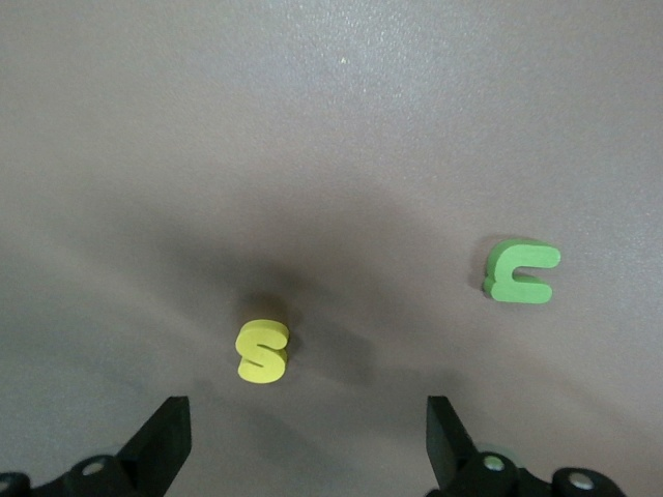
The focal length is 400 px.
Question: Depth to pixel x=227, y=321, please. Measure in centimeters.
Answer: ~16.0 centimeters

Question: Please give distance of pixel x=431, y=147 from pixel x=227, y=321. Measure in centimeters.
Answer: ~10.2 centimeters

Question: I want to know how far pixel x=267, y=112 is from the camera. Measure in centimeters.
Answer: ~13.8 centimeters

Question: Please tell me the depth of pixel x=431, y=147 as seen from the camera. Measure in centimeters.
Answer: ~14.3 centimeters

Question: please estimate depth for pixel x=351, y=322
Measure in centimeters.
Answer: ~16.1 centimeters

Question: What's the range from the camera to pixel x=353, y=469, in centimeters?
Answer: ~18.2 centimeters

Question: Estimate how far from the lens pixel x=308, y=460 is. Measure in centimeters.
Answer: ~18.0 centimeters

